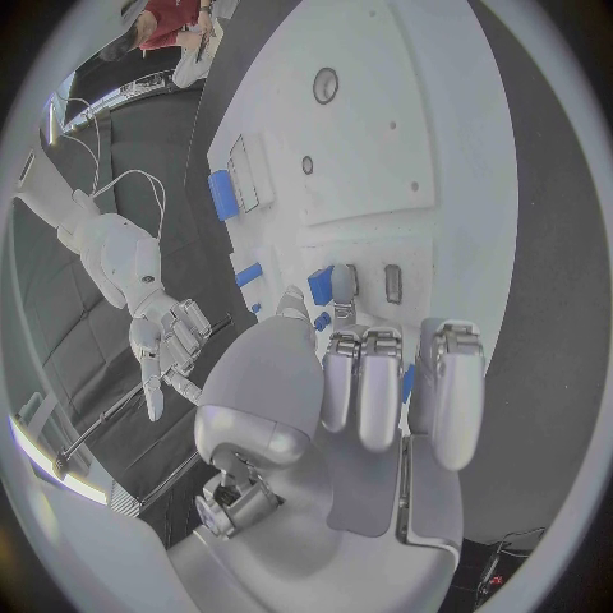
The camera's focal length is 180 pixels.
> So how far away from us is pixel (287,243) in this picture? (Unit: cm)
17.7 cm
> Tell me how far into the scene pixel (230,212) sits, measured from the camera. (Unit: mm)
210 mm
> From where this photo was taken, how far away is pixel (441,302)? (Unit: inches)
3.5 in
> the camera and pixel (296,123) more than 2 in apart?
yes
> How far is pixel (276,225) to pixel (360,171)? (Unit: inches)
4.4 in
